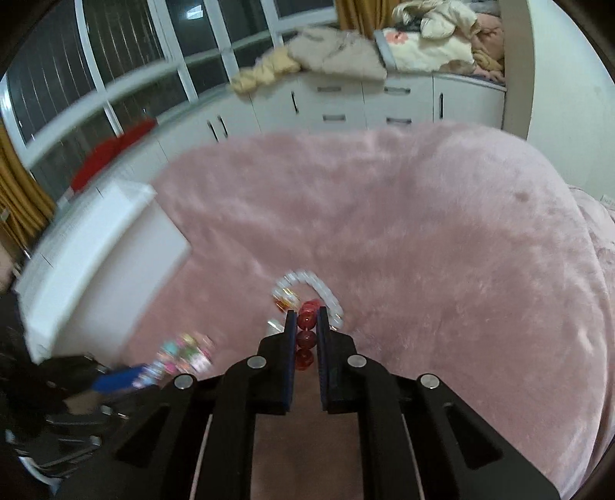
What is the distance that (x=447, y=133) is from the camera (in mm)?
235

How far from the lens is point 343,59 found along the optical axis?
0.786m

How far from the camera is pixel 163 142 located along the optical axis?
0.826 m

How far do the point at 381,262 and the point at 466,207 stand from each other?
0.089m

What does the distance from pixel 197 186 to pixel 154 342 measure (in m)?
0.245

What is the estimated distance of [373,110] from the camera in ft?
3.271

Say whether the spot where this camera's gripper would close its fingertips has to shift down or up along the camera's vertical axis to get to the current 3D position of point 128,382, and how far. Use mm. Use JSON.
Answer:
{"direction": "down", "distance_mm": 66}

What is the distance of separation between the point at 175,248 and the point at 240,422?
0.248 meters

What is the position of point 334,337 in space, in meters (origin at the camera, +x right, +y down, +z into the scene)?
(0.011, 0.035, 0.096)

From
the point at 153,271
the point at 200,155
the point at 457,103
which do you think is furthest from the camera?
the point at 457,103

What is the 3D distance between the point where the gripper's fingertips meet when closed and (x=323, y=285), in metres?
0.075

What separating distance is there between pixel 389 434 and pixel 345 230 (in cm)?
19.2

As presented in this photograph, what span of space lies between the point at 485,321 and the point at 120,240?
0.308 m

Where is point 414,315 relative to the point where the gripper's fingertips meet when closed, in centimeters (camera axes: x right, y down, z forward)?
(7.3, 0.5, 1.9)

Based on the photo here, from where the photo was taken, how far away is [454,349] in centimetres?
11.7

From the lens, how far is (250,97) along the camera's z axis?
1183 millimetres

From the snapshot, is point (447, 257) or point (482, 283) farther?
point (447, 257)

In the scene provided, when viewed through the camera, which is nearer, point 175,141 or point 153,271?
point 153,271

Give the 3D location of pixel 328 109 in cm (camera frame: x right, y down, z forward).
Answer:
(11.2, -78.1, 109.6)

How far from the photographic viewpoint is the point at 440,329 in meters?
0.130

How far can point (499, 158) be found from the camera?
0.173 meters

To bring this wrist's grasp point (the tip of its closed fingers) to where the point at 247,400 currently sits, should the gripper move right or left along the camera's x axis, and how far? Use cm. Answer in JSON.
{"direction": "left", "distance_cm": 1.9}

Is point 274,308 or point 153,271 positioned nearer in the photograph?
point 274,308

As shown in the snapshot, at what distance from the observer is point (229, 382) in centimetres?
6.6

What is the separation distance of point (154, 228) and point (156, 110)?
1671 millimetres

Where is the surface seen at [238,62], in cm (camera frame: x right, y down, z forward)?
(-62.2, -173.7, 152.8)

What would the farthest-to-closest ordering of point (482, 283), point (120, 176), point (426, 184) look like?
point (120, 176) > point (426, 184) > point (482, 283)
